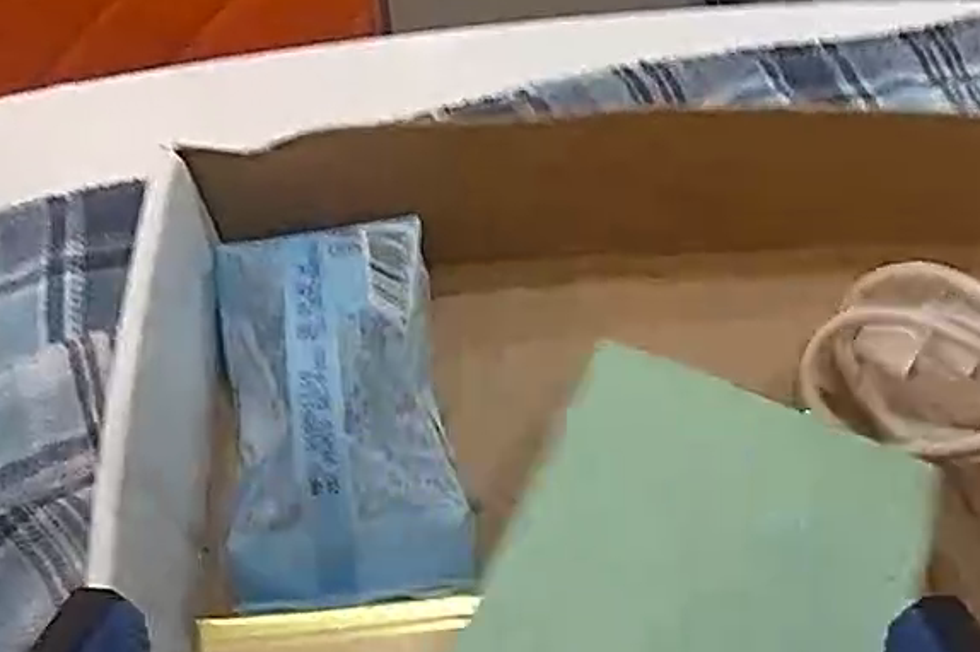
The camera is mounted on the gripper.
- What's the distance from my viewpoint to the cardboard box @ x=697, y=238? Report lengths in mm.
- 229 millimeters
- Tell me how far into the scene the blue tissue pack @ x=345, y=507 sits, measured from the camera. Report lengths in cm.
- 16.5 centimeters
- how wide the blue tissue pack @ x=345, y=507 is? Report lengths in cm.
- 3.4 centimeters
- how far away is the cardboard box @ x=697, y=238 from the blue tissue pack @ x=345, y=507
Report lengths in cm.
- 10.5 centimeters
